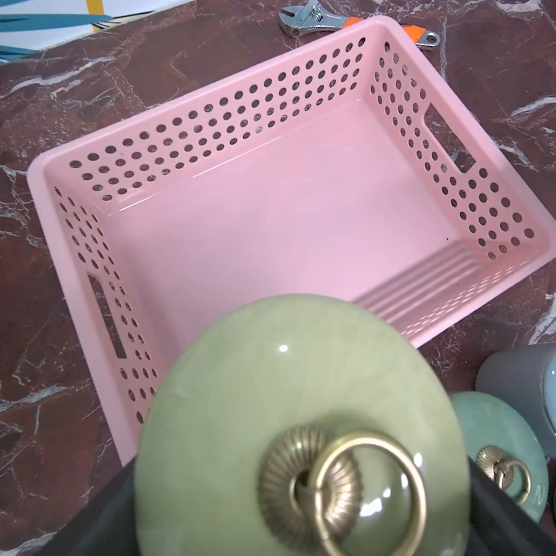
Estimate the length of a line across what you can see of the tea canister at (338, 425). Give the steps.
Actual size ≈ 7.5 cm
Edge pixels: (144, 425), (458, 425)
Size in the image = 458 - 144 = 314 px
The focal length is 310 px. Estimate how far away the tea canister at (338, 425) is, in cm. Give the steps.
Depth = focal length * actual size / size in the image = 310 * 7.5 / 314 = 7.4 cm
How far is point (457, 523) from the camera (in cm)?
6.9
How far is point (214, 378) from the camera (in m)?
0.07
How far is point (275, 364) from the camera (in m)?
0.07
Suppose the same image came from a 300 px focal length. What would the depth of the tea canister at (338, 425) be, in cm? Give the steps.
Depth = focal length * actual size / size in the image = 300 * 7.5 / 314 = 7.2 cm
